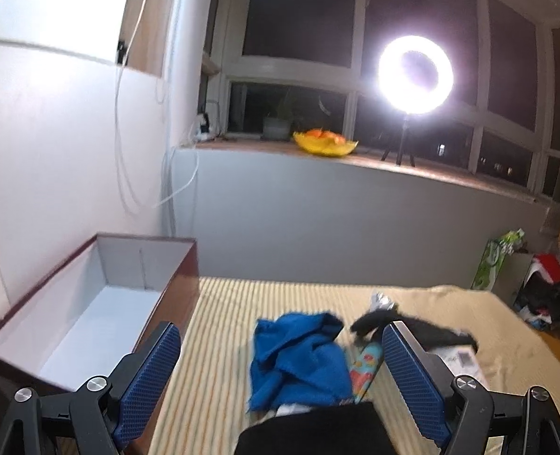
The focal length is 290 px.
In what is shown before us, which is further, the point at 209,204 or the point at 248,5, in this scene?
the point at 248,5

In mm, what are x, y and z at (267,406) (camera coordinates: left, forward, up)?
(13, 260, -186)

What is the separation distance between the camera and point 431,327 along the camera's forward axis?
1.142ft

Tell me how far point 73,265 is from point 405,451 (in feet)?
1.612

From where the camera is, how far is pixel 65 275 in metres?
0.325

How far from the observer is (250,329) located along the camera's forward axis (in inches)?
15.55

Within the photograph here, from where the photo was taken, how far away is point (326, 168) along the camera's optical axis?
803 millimetres

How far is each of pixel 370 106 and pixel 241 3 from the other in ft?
2.991

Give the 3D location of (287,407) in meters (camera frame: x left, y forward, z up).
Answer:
(-0.007, 0.255, -0.184)

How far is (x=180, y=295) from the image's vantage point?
34.8 cm

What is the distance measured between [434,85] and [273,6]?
3.269ft

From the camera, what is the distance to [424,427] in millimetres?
67

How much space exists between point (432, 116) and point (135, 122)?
1.597 m

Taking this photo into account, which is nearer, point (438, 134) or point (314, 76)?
point (314, 76)

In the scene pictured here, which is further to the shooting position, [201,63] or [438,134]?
[438,134]

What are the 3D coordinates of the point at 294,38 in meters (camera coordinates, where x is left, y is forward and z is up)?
(-0.074, 1.304, 1.007)

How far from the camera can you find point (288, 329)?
33.6cm

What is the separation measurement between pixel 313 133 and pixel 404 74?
384 mm

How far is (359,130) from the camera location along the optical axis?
1.490 m

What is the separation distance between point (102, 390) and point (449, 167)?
185.2 cm

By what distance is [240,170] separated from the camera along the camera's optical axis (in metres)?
0.799

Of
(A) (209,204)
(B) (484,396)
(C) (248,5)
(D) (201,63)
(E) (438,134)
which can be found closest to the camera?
(B) (484,396)

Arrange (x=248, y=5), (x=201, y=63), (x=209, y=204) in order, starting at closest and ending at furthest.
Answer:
(x=209, y=204), (x=201, y=63), (x=248, y=5)
